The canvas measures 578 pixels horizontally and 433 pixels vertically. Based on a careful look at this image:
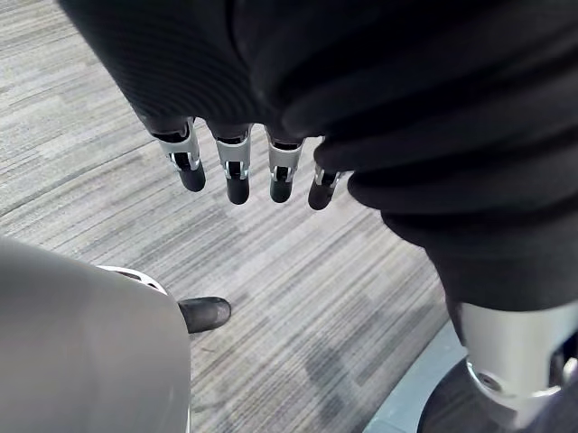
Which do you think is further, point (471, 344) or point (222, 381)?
point (222, 381)

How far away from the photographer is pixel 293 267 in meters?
0.611

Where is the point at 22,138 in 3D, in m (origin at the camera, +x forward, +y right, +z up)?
(0.573, -0.581, 0.184)

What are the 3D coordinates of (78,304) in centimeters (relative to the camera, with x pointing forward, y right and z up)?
(12.8, -10.2, -3.7)

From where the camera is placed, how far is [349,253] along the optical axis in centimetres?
64.7

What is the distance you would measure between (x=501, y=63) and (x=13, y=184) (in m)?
0.784

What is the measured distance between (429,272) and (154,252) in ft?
2.074

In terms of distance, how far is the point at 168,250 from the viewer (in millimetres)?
570

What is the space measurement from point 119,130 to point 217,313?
474 mm

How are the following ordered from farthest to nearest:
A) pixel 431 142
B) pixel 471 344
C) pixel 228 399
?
1. pixel 228 399
2. pixel 471 344
3. pixel 431 142

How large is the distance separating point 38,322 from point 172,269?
18.74 inches

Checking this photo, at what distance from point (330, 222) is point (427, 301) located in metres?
0.295

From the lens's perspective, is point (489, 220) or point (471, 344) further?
point (471, 344)

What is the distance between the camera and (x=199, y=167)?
16.1 centimetres

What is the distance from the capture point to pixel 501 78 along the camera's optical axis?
4.6 centimetres

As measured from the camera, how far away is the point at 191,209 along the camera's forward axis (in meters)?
0.607

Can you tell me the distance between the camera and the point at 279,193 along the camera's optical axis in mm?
203

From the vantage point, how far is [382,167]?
0.220ft

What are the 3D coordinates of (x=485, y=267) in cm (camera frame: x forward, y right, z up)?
(7.8, 5.4, -1.2)

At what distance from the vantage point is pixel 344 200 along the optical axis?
691mm

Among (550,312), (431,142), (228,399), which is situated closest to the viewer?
(431,142)

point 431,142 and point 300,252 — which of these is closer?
point 431,142
